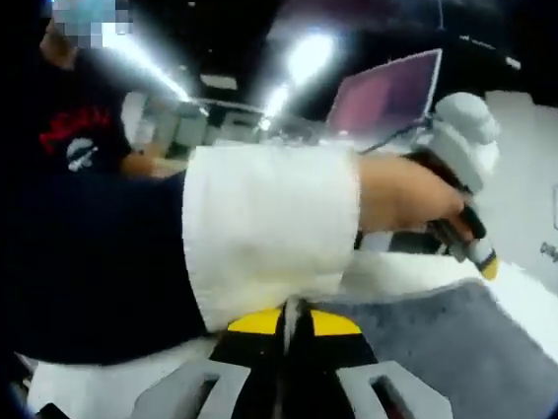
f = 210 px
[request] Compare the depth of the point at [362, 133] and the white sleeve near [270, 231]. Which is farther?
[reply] the point at [362, 133]
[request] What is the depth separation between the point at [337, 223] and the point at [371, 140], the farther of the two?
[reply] around 22.2 cm
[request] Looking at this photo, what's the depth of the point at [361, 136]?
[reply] around 35.8 cm
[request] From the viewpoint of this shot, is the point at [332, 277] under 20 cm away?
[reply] yes
